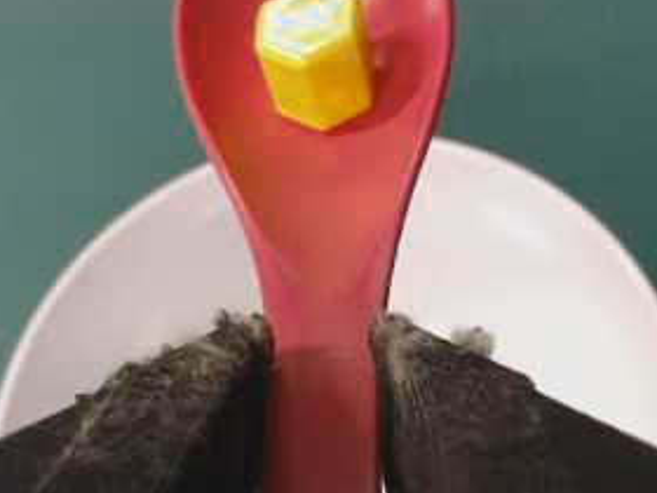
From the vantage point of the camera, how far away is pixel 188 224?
1.217 feet

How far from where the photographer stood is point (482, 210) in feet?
1.184

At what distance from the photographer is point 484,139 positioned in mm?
441

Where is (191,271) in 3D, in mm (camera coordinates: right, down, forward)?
(-34, 6, 377)

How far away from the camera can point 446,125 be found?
1.460ft

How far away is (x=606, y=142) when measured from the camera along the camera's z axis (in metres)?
0.435

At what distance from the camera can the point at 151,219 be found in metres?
0.366

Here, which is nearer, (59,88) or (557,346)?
(557,346)

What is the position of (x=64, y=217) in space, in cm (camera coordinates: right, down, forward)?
(-7.7, -0.8, 44.5)

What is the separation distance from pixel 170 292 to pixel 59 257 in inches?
2.91

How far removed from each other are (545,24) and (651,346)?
0.155 meters

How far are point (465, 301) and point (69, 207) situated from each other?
13.2 cm

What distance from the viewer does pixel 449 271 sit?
37.7 cm

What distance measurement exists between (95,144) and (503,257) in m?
0.148

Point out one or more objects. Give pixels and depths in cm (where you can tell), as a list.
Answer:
- yellow hexagonal prism block (310, 52)
- spoon (315, 167)
- bowl (547, 289): 36.0 cm

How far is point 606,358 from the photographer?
34.9 centimetres

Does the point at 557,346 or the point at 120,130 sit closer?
the point at 557,346
